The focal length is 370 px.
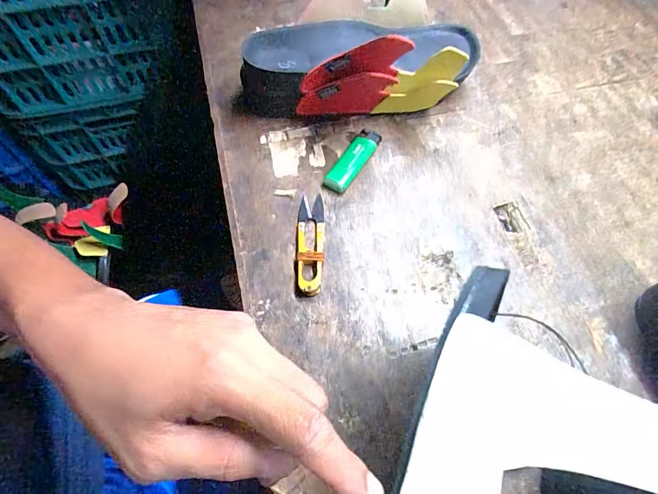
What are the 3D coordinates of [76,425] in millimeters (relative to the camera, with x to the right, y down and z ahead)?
(-222, 157, 328)

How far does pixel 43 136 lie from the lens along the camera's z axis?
0.71m

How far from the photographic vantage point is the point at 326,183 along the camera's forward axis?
1.186ft

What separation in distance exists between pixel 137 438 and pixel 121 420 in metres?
0.01

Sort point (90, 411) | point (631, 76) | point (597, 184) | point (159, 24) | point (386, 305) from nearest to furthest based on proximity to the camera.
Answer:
point (90, 411), point (386, 305), point (597, 184), point (631, 76), point (159, 24)

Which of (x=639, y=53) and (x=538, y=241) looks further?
(x=639, y=53)

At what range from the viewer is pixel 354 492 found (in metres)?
0.15

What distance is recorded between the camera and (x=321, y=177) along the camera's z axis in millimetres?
367

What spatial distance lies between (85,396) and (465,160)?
364 mm

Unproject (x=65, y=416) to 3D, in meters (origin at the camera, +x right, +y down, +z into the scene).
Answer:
(-0.230, 0.148, 0.326)

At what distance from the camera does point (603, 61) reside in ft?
1.51

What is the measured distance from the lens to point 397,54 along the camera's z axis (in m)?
0.33

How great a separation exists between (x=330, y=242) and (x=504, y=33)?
38.2 cm

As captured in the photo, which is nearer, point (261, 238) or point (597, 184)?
point (261, 238)

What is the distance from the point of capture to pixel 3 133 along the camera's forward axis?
683 mm

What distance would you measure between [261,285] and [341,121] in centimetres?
20.5

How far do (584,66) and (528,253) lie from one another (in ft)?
0.94

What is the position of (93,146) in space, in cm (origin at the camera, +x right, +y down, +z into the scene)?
(-48.4, -20.6, 76.6)

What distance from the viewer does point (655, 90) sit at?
0.44m

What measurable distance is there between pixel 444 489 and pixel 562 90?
0.45 meters

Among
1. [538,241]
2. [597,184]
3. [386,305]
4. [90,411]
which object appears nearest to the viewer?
[90,411]

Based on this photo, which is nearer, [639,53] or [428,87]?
[428,87]

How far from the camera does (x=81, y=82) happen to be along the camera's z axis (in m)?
0.65
